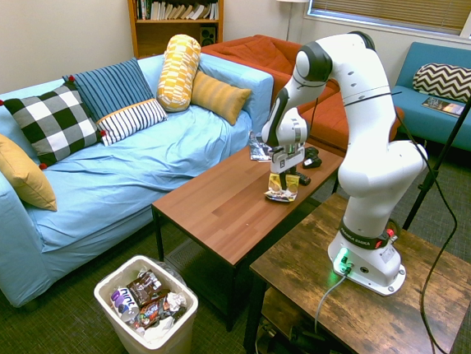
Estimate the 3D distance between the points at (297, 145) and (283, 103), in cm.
30.4
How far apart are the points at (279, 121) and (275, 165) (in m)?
0.228
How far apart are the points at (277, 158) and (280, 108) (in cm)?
26.3
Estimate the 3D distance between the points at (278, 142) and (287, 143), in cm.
4.0
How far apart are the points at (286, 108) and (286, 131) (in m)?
0.124
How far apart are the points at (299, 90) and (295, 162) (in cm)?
42.6
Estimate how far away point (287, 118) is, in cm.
125.9
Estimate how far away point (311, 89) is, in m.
1.009
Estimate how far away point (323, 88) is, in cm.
102.2
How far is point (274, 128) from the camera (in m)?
1.158
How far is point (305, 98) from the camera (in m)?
1.042
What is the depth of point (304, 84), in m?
1.007
